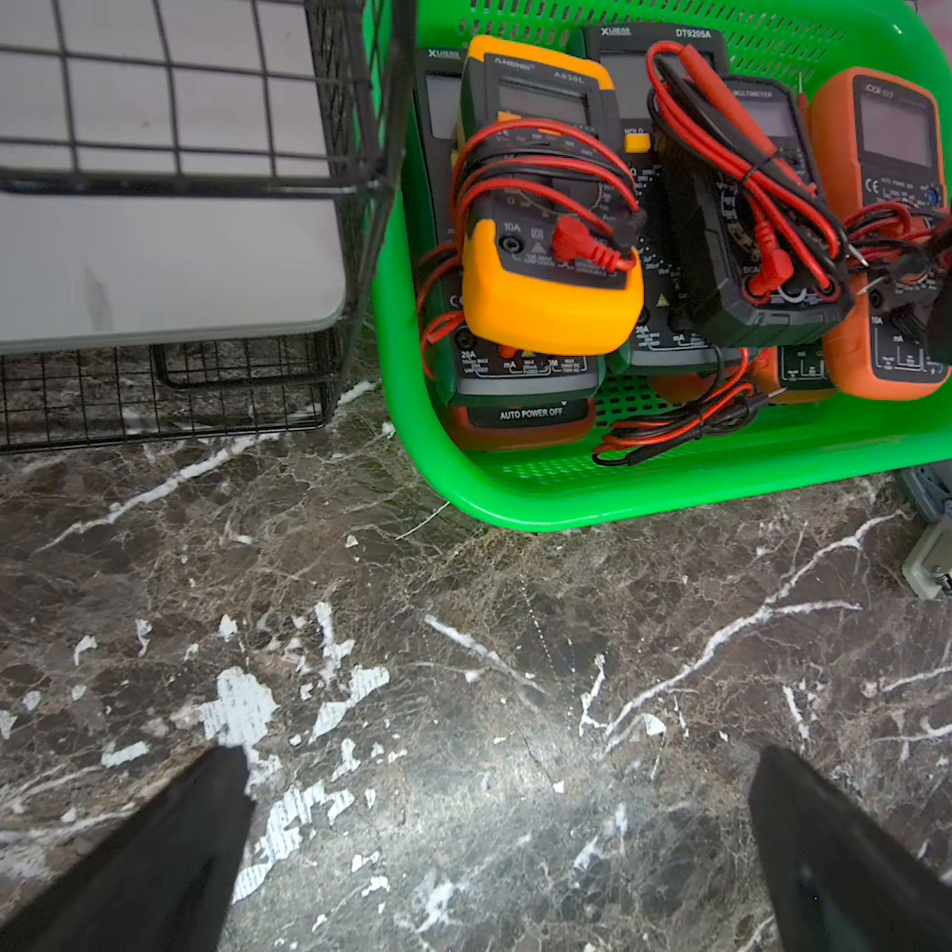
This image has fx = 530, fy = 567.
left or right from the fingertips to the yellow meter located at x=547, y=305: Right
the black meter located at x=744, y=245 horizontal side vs hand: Right
Vertical direction from the tool axis to the black meter located at x=744, y=245 in wrist view: Up
the yellow meter located at x=547, y=305 approach-axis distance ahead of gripper: 12.7 cm
